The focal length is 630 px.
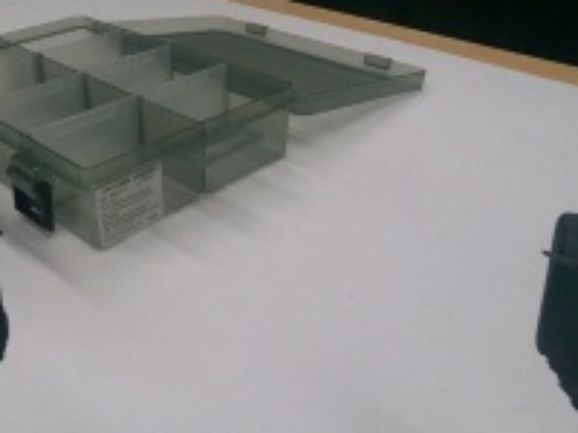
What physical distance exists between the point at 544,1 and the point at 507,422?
161.7 cm

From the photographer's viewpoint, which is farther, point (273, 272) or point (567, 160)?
point (567, 160)

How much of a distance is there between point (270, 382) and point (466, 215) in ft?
0.46

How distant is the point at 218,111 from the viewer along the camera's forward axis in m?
0.35

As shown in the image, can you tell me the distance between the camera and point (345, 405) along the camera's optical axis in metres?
0.20

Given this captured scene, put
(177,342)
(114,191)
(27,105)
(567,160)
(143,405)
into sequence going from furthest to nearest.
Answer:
(567,160), (27,105), (114,191), (177,342), (143,405)

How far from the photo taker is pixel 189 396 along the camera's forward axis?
20.2 centimetres

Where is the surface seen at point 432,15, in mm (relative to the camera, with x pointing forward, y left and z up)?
(1550, -338, 484)

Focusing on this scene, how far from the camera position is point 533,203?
31.8 cm

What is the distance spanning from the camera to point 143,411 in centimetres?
19.6

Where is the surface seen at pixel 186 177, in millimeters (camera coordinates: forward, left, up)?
(287, 48, 18)

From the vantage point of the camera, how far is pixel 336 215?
0.979 ft

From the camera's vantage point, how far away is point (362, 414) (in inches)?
7.96

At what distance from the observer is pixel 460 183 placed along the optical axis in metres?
0.33

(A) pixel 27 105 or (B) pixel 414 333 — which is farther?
(A) pixel 27 105

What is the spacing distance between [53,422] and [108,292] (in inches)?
2.48

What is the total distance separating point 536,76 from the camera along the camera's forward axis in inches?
18.51

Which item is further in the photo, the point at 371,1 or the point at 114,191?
the point at 371,1

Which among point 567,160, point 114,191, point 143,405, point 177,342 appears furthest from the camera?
point 567,160

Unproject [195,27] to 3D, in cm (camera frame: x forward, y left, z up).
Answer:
(52.6, 8.1, 16.1)

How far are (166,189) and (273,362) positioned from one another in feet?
0.33

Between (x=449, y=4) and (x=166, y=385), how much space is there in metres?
1.52

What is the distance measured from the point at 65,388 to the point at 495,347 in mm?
149
